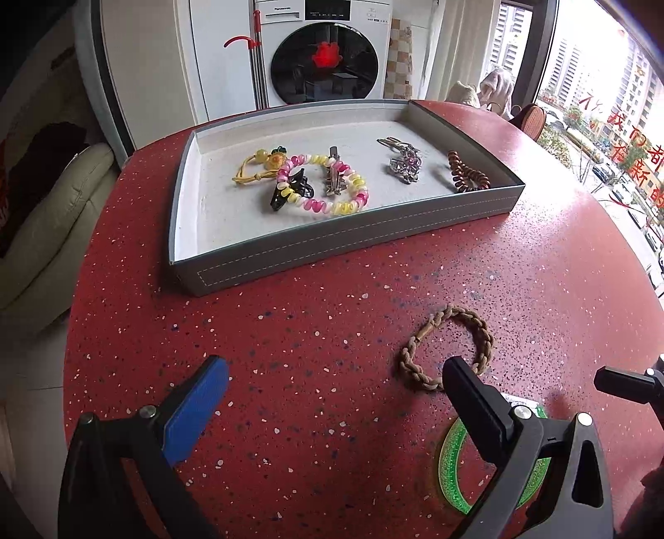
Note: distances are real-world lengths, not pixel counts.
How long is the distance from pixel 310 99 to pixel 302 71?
15.4cm

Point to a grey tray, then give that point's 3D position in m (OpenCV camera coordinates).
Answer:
(332, 244), at (-0.001, -0.023, 0.154)

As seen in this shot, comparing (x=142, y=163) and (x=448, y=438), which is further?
(x=142, y=163)

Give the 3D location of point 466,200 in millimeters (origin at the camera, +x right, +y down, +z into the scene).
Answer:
(96, -61, 163)

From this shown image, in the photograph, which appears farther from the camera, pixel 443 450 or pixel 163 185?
pixel 163 185

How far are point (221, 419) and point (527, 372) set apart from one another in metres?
0.185

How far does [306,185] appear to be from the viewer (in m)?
0.191

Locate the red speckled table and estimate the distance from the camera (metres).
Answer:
(291, 332), 0.139 metres

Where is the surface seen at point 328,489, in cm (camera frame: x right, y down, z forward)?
(-0.3, 9.9, 9.4)

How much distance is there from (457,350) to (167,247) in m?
0.222

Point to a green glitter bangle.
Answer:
[452,469]

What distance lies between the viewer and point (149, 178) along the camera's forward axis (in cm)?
23.6

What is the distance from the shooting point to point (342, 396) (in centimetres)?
12.1

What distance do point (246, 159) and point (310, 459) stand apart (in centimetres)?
24.9

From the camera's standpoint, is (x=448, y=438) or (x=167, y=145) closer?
(x=448, y=438)

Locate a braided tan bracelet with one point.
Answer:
(446, 346)

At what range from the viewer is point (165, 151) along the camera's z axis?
0.275 m

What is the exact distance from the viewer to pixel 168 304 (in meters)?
0.147

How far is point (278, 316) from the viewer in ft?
0.472

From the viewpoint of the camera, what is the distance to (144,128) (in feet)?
1.891

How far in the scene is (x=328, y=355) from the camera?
13.3 cm
